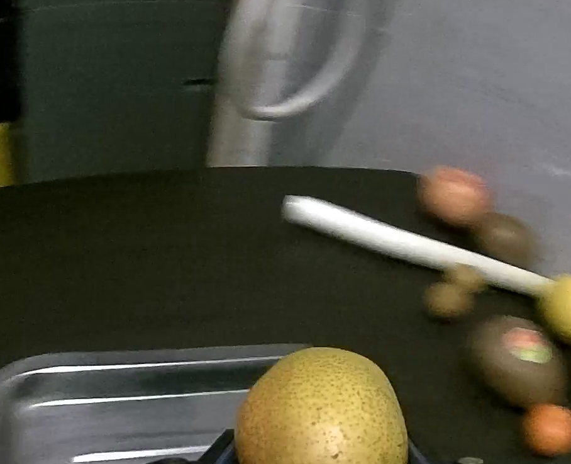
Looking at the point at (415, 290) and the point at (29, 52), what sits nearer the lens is the point at (415, 290).
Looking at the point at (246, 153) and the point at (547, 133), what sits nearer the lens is the point at (547, 133).
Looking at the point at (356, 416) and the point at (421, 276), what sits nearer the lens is the point at (356, 416).
